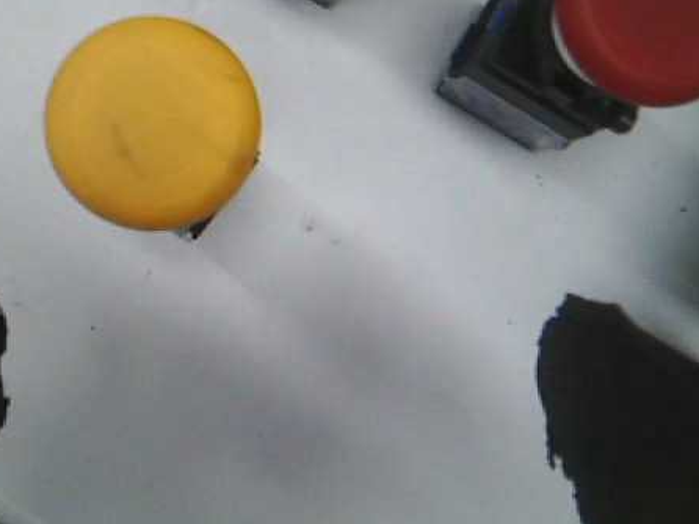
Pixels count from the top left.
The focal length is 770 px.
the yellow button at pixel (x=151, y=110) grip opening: 0.038 m
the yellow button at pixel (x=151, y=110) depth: 0.135 m
